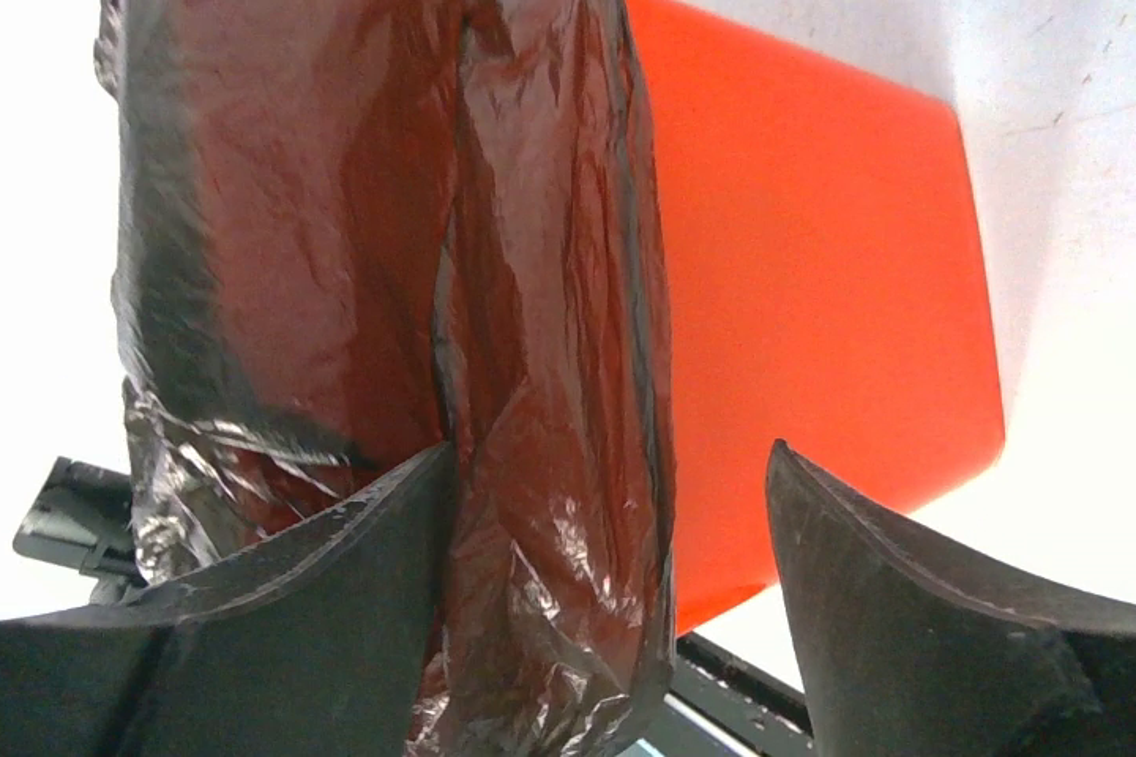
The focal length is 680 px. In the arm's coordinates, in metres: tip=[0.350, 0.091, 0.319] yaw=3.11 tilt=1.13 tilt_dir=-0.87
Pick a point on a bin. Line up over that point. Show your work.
Bin: pixel (808, 314)
Going straight down, the gripper lands at: (1130, 358)
Offset right in the picture ≈ -0.070 m
Offset up in the picture ≈ 0.023 m
Picture right, in the arm's axes = (cos(yaw), sin(yaw)) = (cos(3.11), sin(3.11)) = (-1.000, 0.032)
Picture up, in the arm's axes = (-sin(yaw), cos(yaw)) = (-0.032, -1.000)
Move = offset right · picture right + offset up · picture up = -0.070 · (-1.000, 0.032) + 0.023 · (-0.032, -1.000) = (0.069, -0.025) m
New position = tip + move = (0.350, 0.091) + (0.069, -0.025) = (0.419, 0.066) m
Length of the move = √(0.069² + (-0.025)²) = 0.073 m
Lined up to begin with (within 0.02 m)? 0.073 ≥ 0.02, so no
